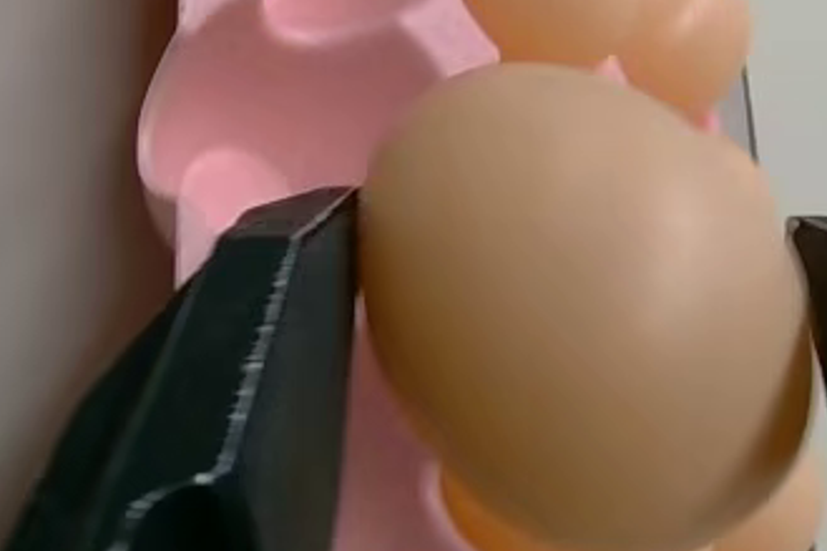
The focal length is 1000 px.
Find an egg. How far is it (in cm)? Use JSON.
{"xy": [581, 283], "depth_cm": 8.3}
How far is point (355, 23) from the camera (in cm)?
15.1
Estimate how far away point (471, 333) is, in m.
0.085
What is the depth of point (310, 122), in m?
0.147
